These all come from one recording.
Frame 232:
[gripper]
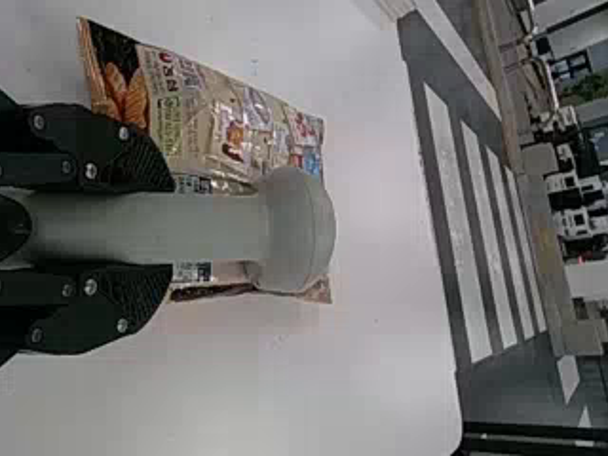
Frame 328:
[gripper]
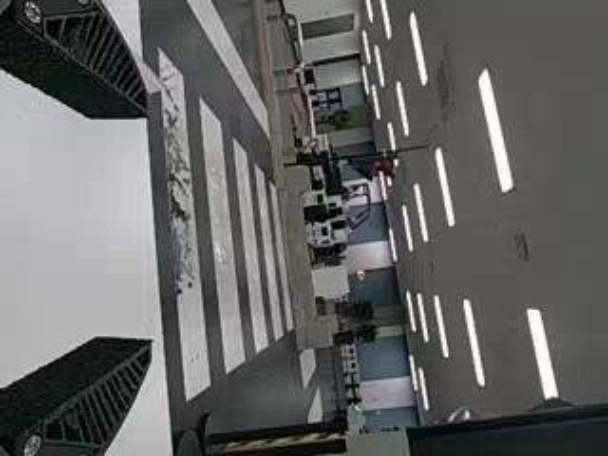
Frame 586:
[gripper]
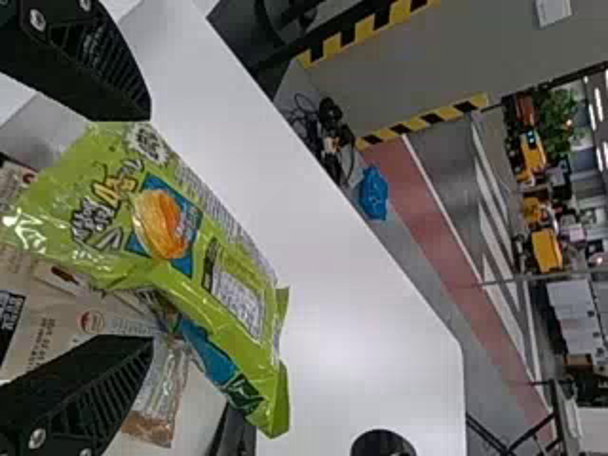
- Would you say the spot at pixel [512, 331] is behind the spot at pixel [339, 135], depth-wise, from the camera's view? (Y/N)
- Y
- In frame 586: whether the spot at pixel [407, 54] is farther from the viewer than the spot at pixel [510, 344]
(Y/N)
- N
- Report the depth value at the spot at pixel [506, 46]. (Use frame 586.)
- 6.4 feet
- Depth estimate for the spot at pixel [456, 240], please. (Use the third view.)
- 14.3 feet
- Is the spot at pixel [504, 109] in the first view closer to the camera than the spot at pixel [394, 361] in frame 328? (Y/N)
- Y
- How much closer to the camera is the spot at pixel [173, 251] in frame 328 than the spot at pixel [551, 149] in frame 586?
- 20.4 feet
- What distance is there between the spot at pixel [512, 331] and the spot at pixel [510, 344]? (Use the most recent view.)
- 0.9 feet
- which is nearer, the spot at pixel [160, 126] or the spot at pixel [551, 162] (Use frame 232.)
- the spot at pixel [160, 126]
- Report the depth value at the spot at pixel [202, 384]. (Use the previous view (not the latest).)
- 8.8 feet
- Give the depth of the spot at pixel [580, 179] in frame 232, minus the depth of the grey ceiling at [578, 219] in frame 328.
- 19.0 feet
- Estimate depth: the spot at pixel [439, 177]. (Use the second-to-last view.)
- 22.2 feet
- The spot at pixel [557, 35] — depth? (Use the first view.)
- 46.2 feet
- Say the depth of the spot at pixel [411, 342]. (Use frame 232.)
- 1.7 feet
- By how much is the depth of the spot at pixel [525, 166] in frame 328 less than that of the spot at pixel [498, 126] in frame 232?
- 7.6 feet
